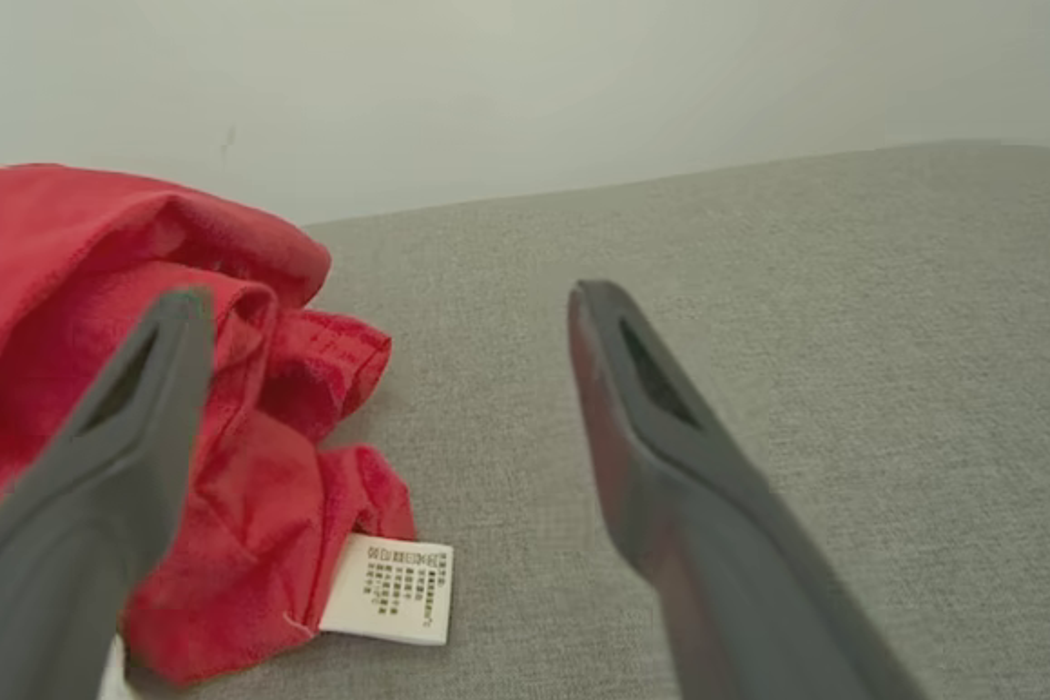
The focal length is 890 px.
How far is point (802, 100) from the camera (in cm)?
63.2
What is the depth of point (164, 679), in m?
0.233
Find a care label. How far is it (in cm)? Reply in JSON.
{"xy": [392, 577], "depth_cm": 23.3}
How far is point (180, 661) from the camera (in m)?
0.226
